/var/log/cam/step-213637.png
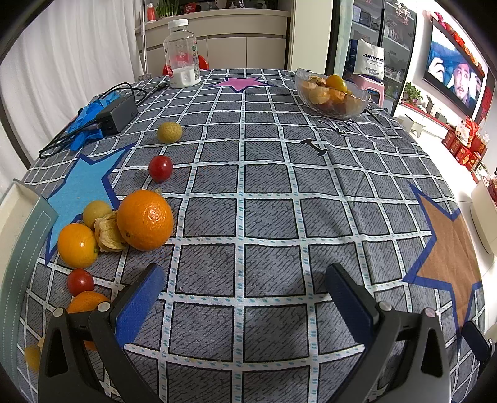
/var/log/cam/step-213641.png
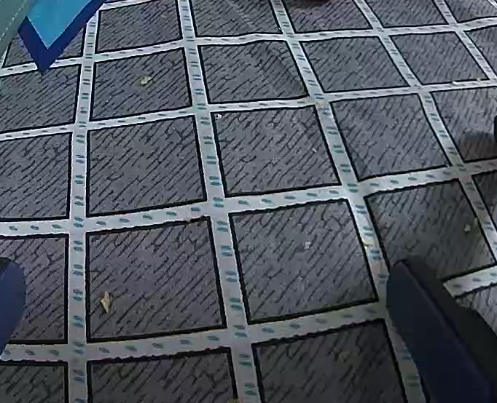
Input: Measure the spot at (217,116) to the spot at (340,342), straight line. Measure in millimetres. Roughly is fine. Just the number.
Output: 85
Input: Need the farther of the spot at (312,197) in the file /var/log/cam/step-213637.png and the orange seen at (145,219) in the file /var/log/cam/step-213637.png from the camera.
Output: spot at (312,197) in the file /var/log/cam/step-213637.png
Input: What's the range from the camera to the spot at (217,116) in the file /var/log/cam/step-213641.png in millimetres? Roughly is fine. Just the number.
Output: 151
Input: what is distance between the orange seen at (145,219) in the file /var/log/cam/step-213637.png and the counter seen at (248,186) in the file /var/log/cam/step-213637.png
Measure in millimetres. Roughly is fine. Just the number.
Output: 83
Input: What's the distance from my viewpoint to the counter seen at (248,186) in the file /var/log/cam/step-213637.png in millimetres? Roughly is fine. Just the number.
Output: 151
